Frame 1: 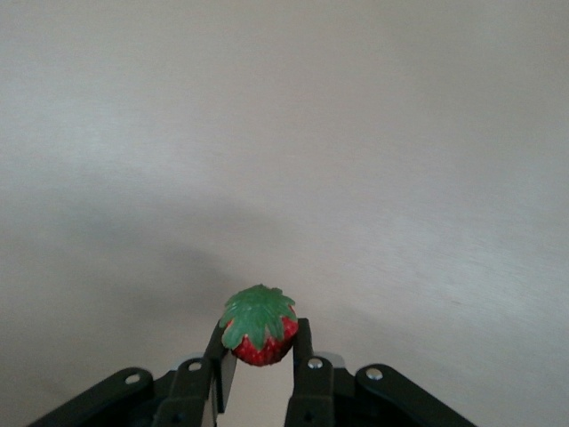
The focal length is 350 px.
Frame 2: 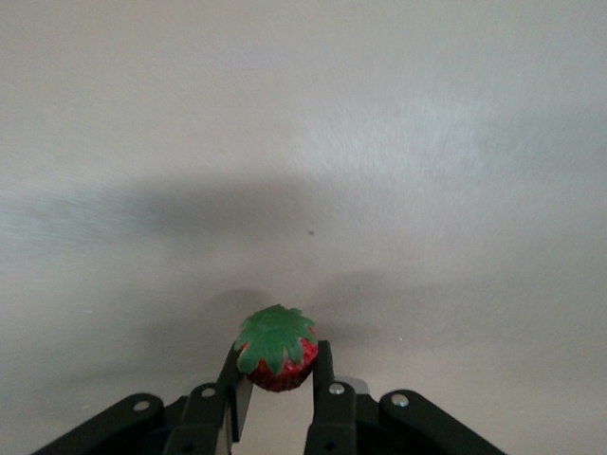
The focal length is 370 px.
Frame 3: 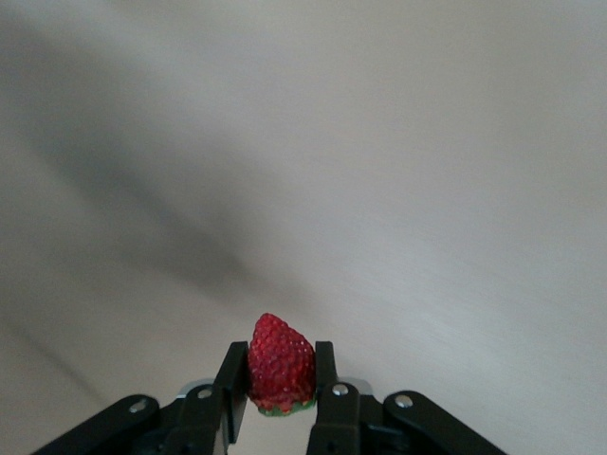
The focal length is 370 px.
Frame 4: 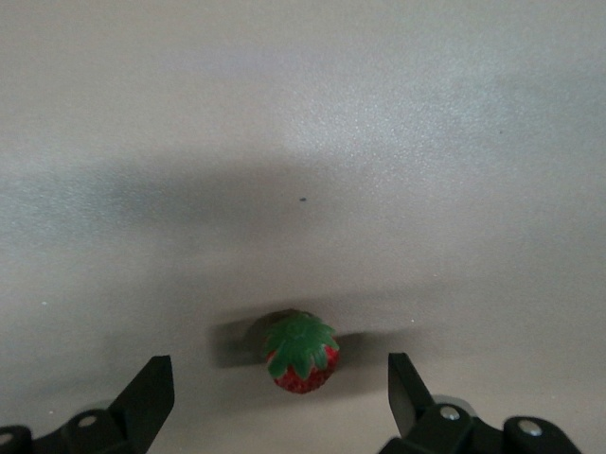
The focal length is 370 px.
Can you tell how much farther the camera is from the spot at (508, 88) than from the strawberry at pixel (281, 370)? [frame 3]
I'd say 117 millimetres.
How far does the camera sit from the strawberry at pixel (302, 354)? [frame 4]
It's roughly 142 millimetres from the lens.
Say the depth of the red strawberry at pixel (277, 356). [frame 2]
134 millimetres from the camera.
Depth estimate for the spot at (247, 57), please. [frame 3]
Roughly 246 millimetres.
